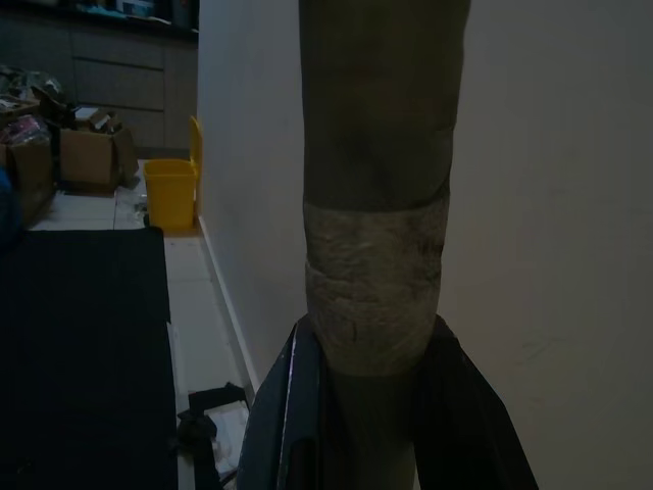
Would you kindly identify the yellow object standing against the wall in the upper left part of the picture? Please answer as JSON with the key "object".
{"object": "bin"}
Figure out the depth difference between pixel column 597, row 262 and the closer pixel column 391, row 229
Report lengths in inches.
6.9 inches
Does pixel column 230, row 342 sit beyond the 20 inches mark from the camera? Return a boolean.
True
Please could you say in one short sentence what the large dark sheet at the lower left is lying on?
The large dark sheet is lying on the pale tiled floor.
Pixel column 611, row 204 closer than the spot seen at column 378, row 256? Return a boolean.
False
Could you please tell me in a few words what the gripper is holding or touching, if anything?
A thick, greyish-brown cylindrical object
